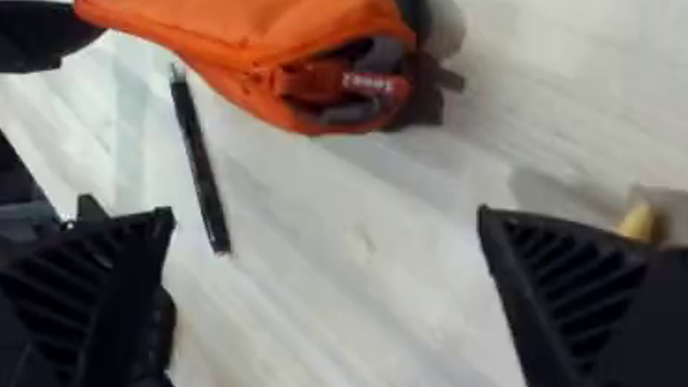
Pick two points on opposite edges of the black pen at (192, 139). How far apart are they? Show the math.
Actual size: about 14.3 cm
Edge pixels: (172, 65), (224, 254)
Apparent size = sqrt((224 - 172)^2 + (254 - 65)^2) = 196 px
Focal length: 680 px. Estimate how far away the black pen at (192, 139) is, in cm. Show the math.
Distance from the camera = focal length * actual size / apparent size = 680 * 14.3 / 196 = 49.6 cm
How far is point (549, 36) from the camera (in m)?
0.260
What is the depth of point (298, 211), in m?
0.402
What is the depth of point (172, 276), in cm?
54.3
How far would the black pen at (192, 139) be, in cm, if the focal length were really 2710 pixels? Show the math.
Distance from the camera = focal length * actual size / apparent size = 2710 * 14.3 / 196 = 197.7 cm
